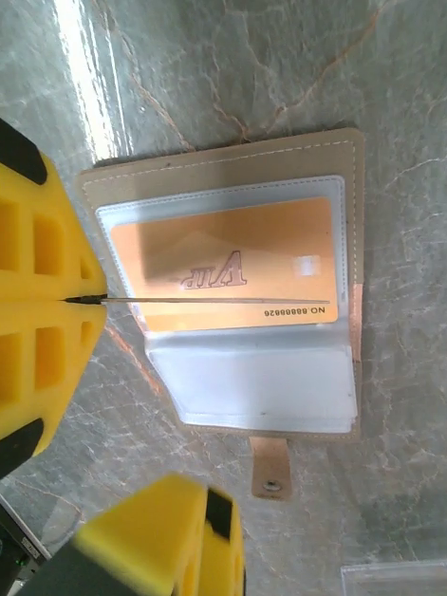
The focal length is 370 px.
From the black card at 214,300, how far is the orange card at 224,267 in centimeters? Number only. 1.7
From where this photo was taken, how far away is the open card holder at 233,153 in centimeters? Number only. 13.1
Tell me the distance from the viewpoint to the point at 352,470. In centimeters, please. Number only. 22.6
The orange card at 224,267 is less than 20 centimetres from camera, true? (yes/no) Yes
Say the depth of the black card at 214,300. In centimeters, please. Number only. 15.9
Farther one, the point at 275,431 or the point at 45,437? point at 275,431
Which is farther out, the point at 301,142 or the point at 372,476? point at 372,476
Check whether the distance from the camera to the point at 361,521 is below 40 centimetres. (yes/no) Yes
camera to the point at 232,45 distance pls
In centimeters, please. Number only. 11.3
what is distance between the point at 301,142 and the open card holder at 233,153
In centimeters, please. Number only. 2.3
